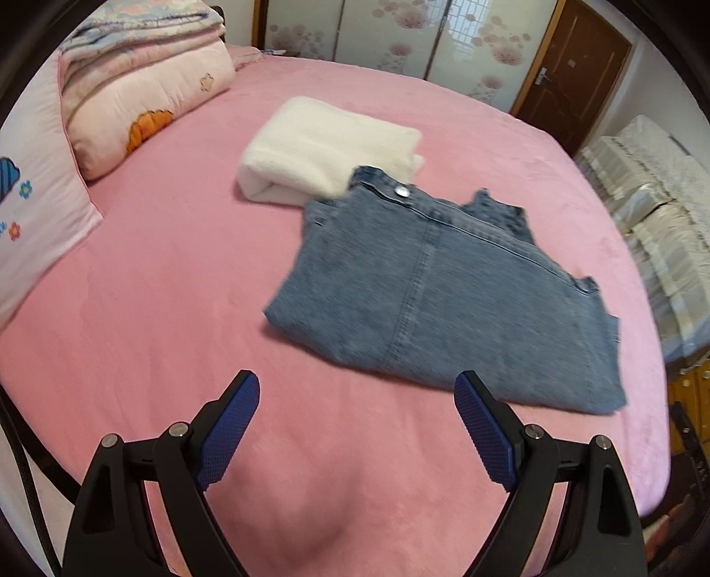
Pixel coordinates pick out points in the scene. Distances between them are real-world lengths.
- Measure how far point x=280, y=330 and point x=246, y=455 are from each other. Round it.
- around 12 cm
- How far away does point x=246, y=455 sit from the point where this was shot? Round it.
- around 18 cm
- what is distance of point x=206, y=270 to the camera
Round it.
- around 27 cm
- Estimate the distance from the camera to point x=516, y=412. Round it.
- around 24 cm
